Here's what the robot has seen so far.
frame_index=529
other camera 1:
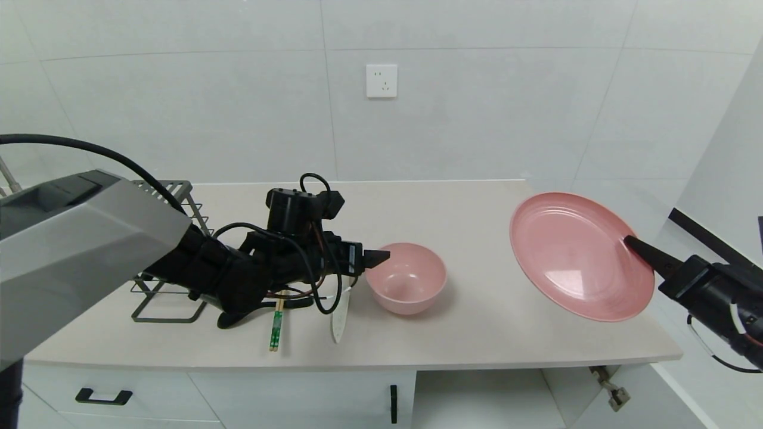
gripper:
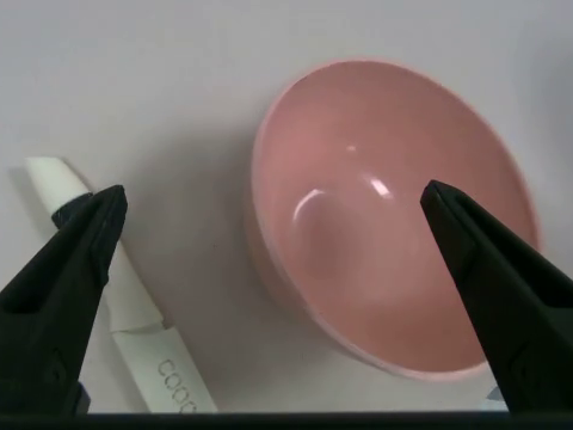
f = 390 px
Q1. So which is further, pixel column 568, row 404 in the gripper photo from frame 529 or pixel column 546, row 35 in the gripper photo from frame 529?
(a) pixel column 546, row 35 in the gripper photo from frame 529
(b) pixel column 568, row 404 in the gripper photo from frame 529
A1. a

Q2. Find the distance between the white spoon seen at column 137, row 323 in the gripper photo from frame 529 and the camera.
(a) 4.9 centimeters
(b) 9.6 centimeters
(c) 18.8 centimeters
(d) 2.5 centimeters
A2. c

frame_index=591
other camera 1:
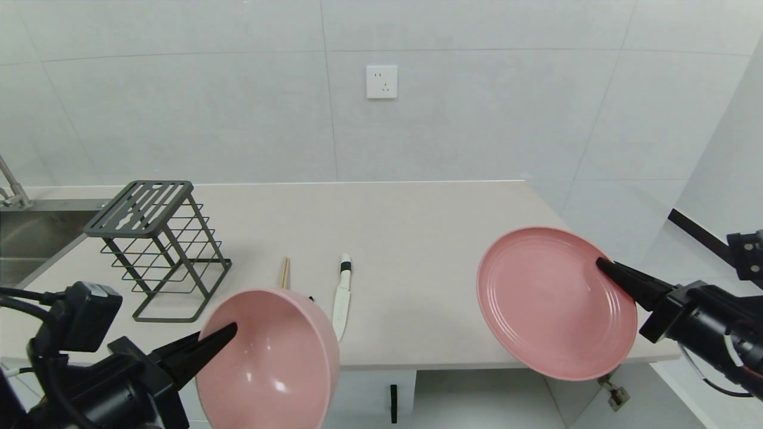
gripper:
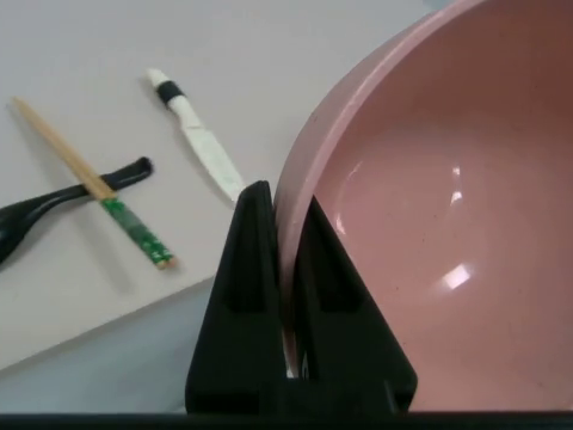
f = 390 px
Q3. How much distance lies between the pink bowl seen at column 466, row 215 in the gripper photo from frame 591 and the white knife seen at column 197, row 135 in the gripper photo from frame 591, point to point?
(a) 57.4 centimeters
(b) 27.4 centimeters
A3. b

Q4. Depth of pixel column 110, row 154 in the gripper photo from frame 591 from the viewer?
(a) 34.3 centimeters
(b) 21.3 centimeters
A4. a

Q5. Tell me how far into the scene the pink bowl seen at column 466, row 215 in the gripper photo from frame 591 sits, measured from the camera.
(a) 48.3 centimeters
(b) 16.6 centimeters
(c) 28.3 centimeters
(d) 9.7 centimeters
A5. b

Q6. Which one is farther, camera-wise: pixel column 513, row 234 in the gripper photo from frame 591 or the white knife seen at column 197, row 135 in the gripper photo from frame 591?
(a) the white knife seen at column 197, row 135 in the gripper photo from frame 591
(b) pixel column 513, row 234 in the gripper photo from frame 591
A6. a

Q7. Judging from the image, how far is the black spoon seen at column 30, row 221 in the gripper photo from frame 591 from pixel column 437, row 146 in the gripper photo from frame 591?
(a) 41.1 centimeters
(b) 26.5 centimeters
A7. b

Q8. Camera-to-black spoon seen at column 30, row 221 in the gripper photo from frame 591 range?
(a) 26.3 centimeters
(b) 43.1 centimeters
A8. a

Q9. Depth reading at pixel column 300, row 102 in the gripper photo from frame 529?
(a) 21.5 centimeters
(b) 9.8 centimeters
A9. a

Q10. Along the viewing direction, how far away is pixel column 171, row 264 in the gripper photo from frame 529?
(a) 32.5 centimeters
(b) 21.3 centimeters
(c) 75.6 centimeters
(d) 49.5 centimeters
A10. b

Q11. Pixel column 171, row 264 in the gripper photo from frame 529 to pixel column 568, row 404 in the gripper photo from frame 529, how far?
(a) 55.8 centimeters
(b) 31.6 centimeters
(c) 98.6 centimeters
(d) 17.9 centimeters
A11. d

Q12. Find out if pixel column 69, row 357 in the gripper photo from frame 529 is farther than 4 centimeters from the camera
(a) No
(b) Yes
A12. b

